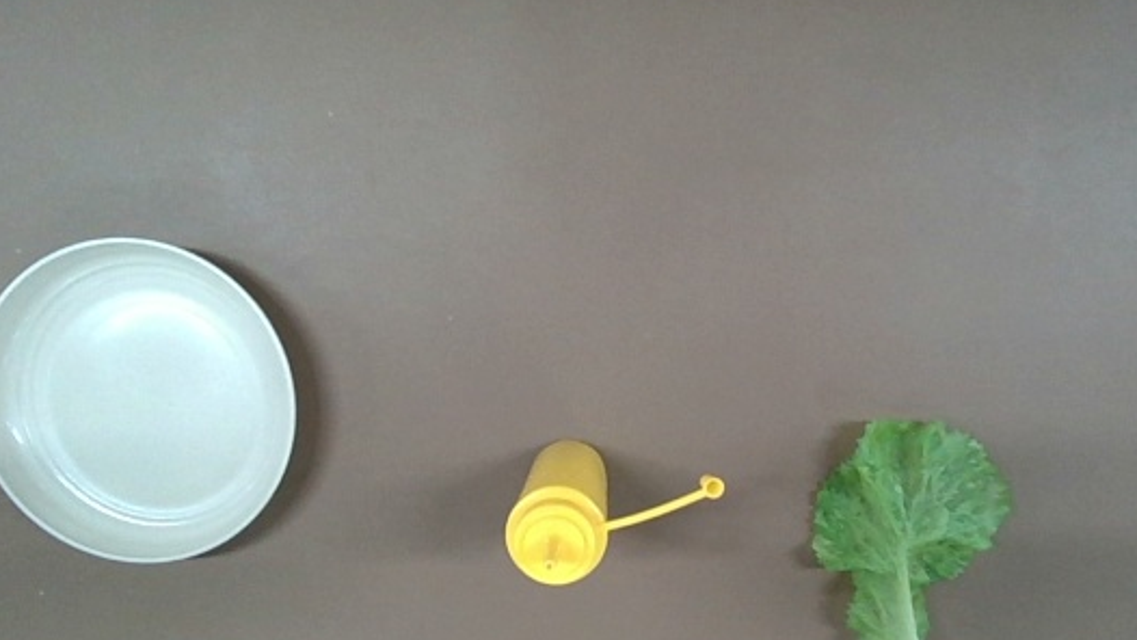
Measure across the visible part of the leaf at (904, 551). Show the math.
Real size: about 10.2 cm
Edges: (813, 514), (959, 574)
Apparent size = sqrt((959 - 813)^2 + (574 - 514)^2) = 158 px
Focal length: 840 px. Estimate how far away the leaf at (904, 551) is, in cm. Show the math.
Distance = focal length * real size / apparent size = 840 * 10.2 / 158 = 54.2 cm
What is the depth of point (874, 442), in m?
0.51
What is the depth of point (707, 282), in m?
0.51
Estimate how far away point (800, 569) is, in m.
0.54
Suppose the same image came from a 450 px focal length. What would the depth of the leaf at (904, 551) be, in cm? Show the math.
Distance = focal length * real size / apparent size = 450 * 10.2 / 158 = 29.1 cm
